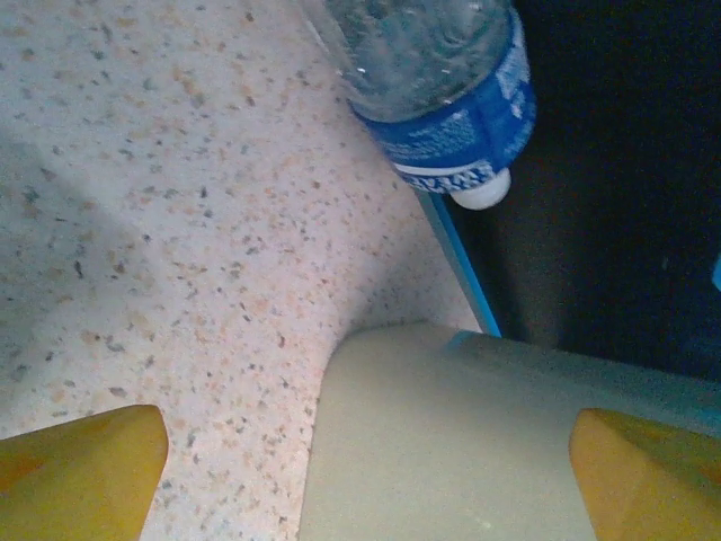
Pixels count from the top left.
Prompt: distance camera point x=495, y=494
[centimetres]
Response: 14.5 cm.

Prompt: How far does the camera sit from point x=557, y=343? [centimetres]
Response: 42.2 cm.

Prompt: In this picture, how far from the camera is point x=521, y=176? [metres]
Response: 0.245 m.

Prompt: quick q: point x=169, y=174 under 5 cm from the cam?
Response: No.

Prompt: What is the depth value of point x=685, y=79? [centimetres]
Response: 16.5 cm.

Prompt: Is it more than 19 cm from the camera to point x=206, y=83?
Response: No.

